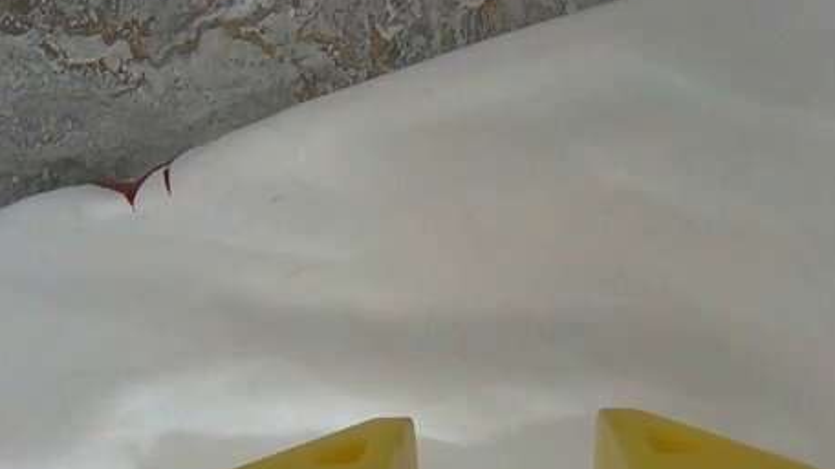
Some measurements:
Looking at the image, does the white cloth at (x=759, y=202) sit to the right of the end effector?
Yes

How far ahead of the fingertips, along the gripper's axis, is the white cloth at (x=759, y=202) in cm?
4.9 centimetres

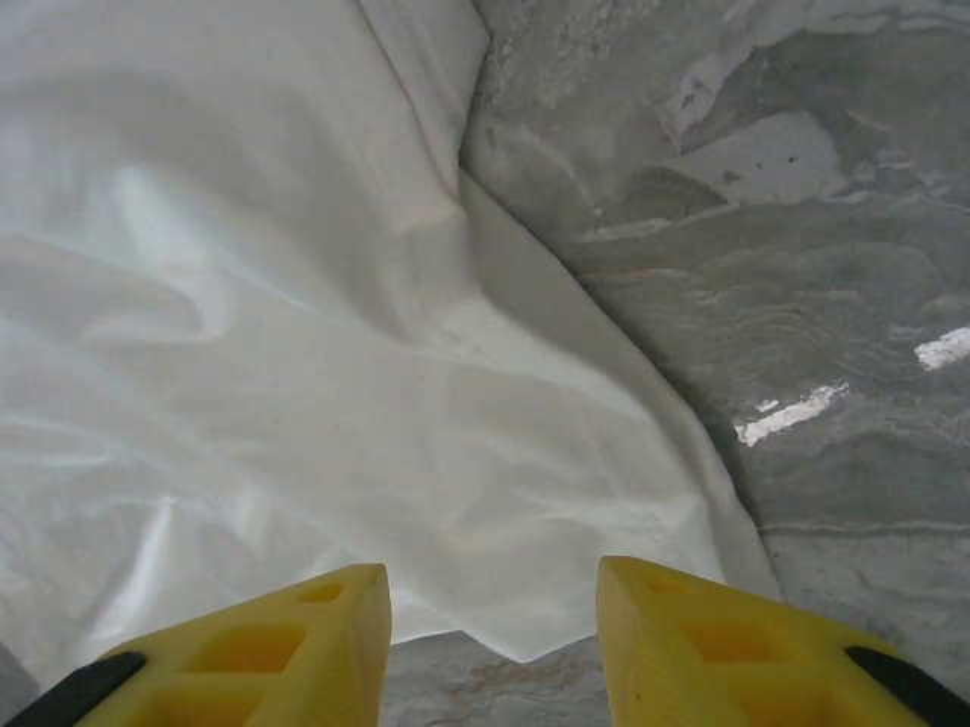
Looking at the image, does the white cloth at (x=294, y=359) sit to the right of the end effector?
No

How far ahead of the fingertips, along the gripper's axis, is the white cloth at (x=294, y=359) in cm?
12.8 centimetres

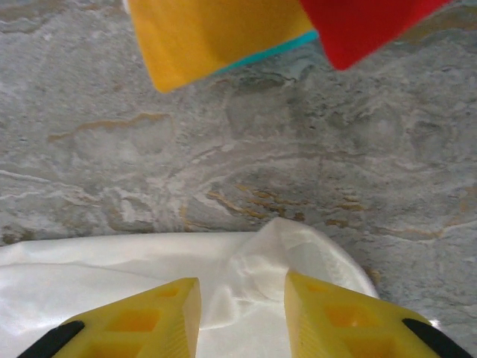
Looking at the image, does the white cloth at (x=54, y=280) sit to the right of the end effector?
No

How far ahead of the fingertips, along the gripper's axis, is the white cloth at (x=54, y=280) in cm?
4.9 centimetres

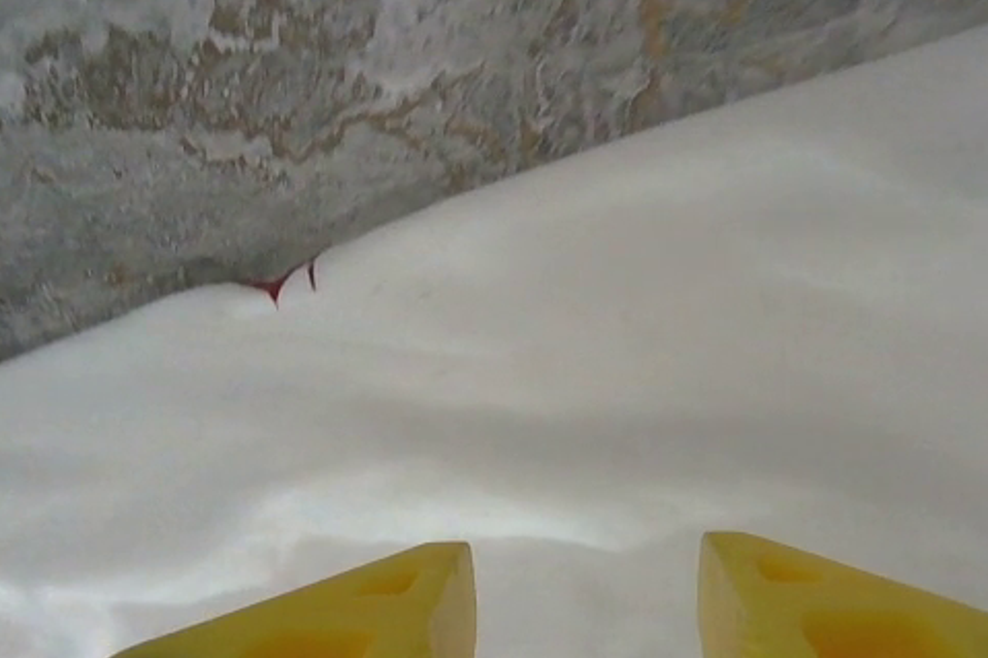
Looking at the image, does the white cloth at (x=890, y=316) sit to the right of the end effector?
Yes

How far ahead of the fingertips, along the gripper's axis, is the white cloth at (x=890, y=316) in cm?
6.0 centimetres

